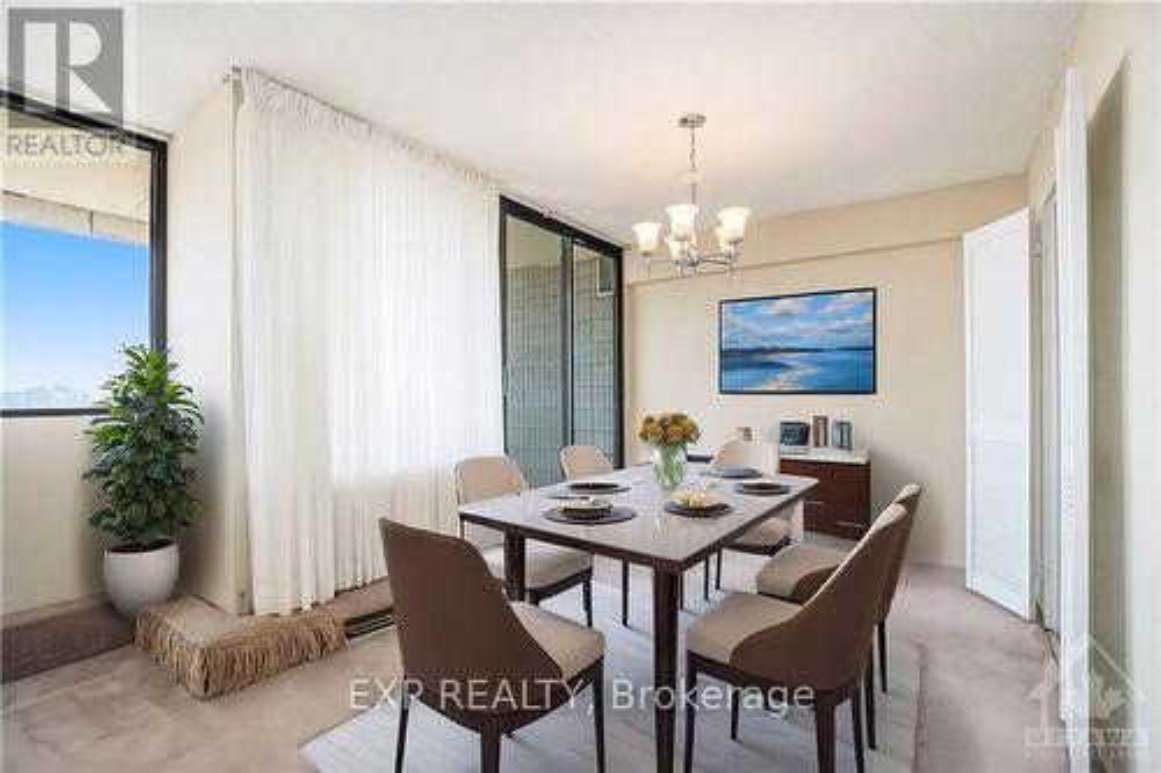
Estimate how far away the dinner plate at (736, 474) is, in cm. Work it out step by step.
Opposite edges: (710, 473), (761, 473)
Actual size ≈ 26.7 cm
Size in pixels = 761 - 710 = 51 px
Focal length ≈ 530 px
Distance = focal length · actual size / size in pixels = 530 · 26.7 / 51 = 277.5 cm
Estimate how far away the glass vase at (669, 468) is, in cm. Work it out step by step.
Opposite edges: (669, 446), (669, 490)
Actual size ≈ 20.8 cm
Size in pixels = 490 - 446 = 44 px
Distance = focal length · actual size / size in pixels = 530 · 20.8 / 44 = 250.5 cm
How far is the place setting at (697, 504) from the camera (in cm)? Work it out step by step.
Opposite edges: (664, 503), (731, 507)
Actual size ≈ 25.6 cm
Size in pixels = √((731 - 664)² + (507 - 503)²) = 67 px
Distance = focal length · actual size / size in pixels = 530 · 25.6 / 67 = 202.5 cm
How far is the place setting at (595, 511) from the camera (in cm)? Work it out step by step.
Opposite edges: (544, 512), (635, 512)
Actual size ≈ 33.4 cm
Size in pixels = 635 - 544 = 91 px
Distance = focal length · actual size / size in pixels = 530 · 33.4 / 91 = 194.5 cm
